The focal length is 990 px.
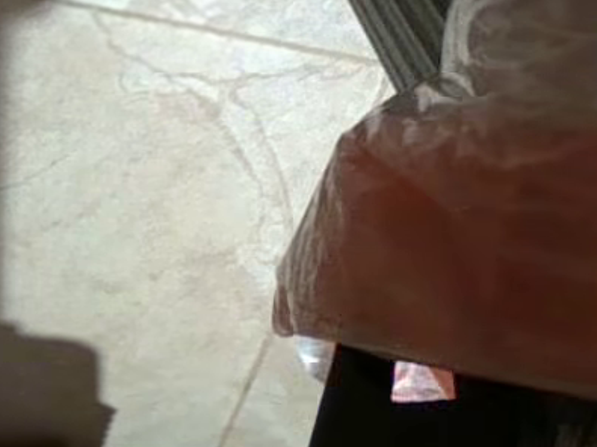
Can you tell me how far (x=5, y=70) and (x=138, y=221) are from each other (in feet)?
0.318

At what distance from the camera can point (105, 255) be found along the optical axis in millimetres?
473

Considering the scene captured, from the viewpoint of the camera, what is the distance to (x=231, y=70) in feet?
1.363

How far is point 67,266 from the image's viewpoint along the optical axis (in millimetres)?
473

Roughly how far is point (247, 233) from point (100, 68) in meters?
0.115

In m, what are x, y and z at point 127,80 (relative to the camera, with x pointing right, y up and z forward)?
(-0.068, 0.059, 0.410)

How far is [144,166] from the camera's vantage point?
441 mm

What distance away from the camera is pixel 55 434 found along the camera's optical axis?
55.2 centimetres

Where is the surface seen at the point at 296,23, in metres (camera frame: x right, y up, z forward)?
(0.000, 0.083, 0.405)

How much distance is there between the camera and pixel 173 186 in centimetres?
45.2

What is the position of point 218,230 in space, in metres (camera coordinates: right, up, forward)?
(-0.036, -0.002, 0.476)

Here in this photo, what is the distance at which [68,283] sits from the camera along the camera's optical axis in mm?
480

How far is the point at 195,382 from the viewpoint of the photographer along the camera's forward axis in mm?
547

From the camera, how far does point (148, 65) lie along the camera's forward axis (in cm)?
40.6
